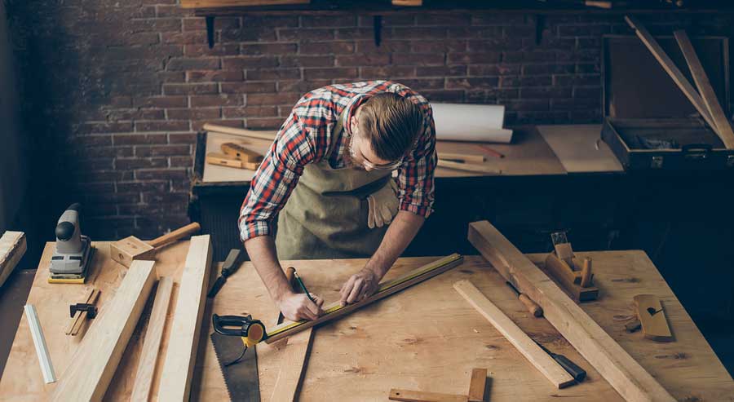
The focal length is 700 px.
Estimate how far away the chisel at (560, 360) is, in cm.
192.7
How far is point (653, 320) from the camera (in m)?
2.09
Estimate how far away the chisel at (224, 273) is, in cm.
233.6
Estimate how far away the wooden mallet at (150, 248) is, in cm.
237.7
